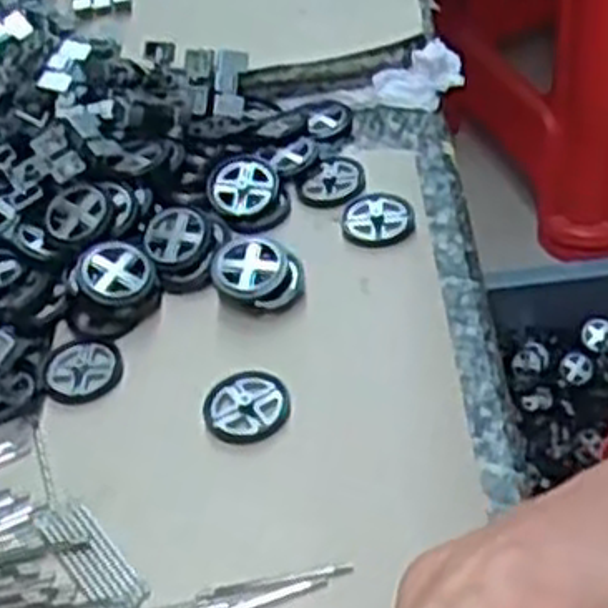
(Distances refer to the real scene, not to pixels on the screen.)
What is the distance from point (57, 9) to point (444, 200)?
0.21 m

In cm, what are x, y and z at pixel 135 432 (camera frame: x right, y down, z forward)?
(-5.5, 4.2, 39.1)

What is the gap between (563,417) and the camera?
35.23 inches

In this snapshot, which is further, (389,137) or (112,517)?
(389,137)

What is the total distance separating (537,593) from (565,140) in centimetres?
122.2

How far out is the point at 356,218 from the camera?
444mm

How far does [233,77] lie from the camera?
48.4 centimetres

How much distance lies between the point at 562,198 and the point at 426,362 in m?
1.11

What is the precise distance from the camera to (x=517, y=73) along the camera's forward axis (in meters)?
1.43

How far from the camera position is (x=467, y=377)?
39.0 centimetres

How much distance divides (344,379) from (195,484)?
0.198 ft

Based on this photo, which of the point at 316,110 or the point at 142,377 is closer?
the point at 142,377

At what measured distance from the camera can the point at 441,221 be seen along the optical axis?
0.45 m

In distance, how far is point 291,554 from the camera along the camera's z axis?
347mm

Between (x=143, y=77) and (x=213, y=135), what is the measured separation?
3.7 centimetres

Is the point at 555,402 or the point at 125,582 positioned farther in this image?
the point at 555,402

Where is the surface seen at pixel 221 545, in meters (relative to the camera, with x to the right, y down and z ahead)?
(-0.024, 0.070, 0.351)

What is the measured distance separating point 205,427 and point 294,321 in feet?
0.17

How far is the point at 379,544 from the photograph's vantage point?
347 mm

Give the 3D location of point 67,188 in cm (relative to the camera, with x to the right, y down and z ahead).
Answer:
(-8.8, -4.3, 44.3)

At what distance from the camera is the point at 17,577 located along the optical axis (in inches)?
13.95

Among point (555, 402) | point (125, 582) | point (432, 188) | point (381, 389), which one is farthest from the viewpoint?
point (555, 402)

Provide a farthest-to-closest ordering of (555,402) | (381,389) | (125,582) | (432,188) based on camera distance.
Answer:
(555,402), (432,188), (381,389), (125,582)
